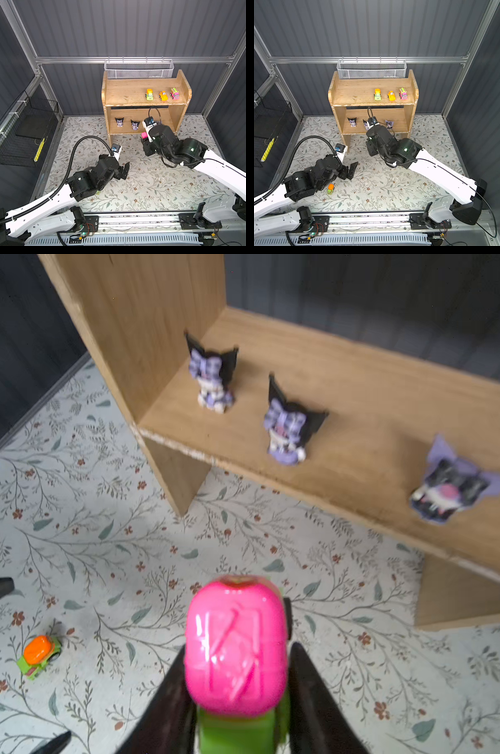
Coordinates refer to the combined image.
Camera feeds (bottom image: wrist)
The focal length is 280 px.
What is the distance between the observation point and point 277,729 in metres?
0.072

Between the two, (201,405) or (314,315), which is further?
(314,315)

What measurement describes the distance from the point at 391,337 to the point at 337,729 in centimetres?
56.4

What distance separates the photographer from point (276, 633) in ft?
0.222

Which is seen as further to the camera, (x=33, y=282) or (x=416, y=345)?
(x=33, y=282)

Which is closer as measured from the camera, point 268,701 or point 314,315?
point 268,701

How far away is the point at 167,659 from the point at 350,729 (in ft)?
1.218

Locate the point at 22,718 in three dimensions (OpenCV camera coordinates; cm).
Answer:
(-28.6, 25.2, 35.1)

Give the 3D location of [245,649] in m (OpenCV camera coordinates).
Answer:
(-0.001, 0.032, 0.066)

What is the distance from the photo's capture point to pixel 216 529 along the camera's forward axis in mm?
455

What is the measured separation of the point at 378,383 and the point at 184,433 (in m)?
0.204

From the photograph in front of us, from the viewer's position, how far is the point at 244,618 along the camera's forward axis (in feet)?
0.222

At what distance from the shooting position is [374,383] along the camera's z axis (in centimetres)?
29.1

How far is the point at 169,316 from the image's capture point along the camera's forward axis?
25.7 cm

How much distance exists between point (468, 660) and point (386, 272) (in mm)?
520

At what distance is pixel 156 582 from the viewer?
1.378 feet

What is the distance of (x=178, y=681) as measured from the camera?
2.91 inches
